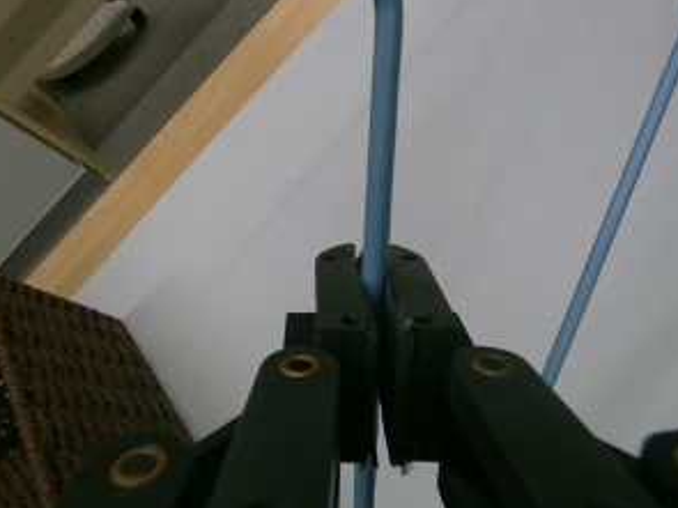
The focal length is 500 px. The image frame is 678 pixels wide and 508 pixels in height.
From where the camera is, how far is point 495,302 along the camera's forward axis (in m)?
0.28

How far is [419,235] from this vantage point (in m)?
0.31

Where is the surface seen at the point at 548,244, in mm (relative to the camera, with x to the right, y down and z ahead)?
(115, -5, 280)

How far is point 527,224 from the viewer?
289 mm

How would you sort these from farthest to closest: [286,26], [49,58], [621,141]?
[49,58] > [286,26] > [621,141]

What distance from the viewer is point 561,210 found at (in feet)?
0.93

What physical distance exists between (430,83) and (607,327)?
197 millimetres

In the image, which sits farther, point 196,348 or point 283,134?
point 283,134

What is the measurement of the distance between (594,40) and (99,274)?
406 mm

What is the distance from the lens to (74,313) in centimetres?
33.5

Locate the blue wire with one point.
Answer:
(380, 155)

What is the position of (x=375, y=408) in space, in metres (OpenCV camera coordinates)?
(0.006, 0.026, 0.083)

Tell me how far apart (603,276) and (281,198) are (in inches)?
8.44

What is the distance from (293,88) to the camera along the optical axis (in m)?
0.41

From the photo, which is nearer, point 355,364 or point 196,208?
point 355,364

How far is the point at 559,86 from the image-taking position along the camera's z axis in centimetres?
31.4

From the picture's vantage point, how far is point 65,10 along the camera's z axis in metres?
1.18

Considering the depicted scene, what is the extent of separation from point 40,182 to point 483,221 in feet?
4.55
